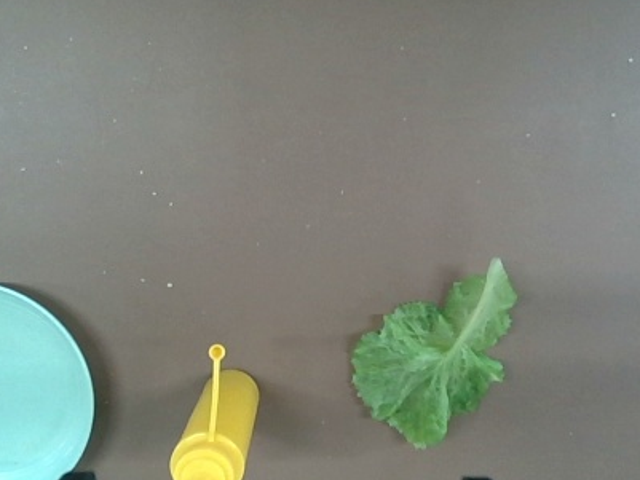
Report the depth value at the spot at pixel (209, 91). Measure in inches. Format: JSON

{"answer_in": 19.9}

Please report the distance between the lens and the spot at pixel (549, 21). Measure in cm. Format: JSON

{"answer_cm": 50.6}

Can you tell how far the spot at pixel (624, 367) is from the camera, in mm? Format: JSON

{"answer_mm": 535}

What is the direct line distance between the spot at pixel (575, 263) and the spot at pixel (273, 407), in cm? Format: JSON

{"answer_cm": 28.8}

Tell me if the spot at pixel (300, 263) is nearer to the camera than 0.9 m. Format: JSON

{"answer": true}

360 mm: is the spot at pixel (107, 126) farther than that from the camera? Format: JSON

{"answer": true}

